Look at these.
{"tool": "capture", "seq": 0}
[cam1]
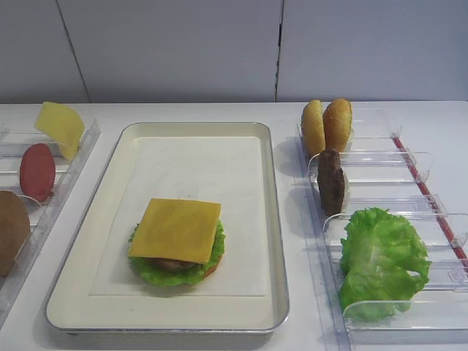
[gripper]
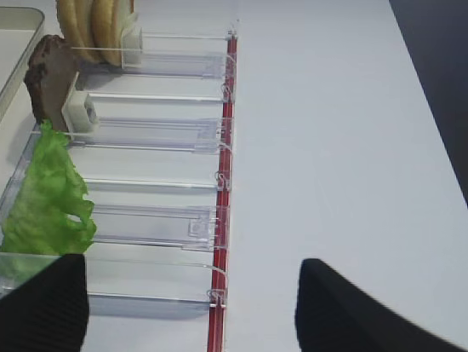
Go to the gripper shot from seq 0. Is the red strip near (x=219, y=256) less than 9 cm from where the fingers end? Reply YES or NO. NO.
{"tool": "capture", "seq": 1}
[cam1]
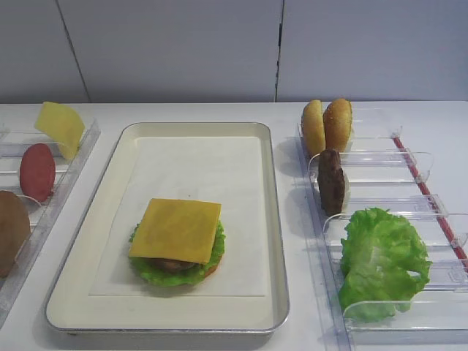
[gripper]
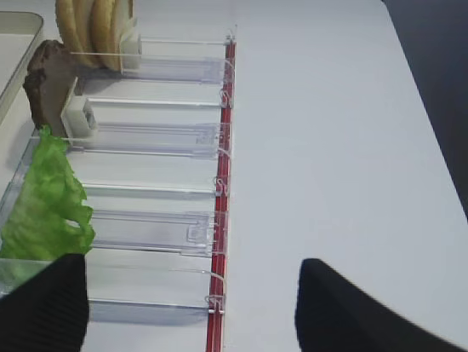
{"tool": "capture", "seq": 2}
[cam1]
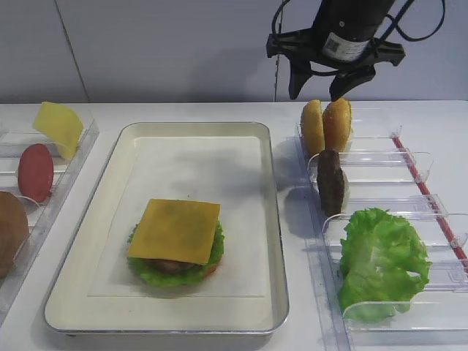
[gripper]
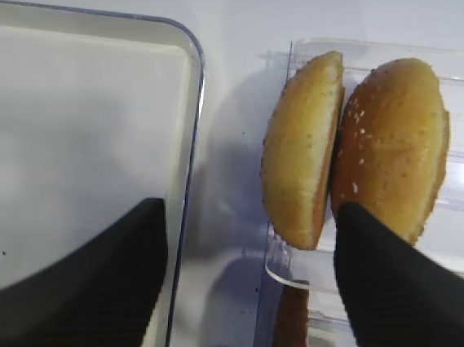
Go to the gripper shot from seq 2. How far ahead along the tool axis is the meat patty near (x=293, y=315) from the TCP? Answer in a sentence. Projected onto the approach axis, the distance from the fingertips to the meat patty near (x=293, y=315) comes to 3.5 cm.
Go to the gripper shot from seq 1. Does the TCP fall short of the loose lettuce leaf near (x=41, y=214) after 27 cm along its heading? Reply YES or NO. NO.
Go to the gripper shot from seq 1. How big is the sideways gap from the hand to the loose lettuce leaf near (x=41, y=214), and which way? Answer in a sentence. Measured sideways from the fingers, the position of the loose lettuce leaf near (x=41, y=214) is 10.4 cm left.
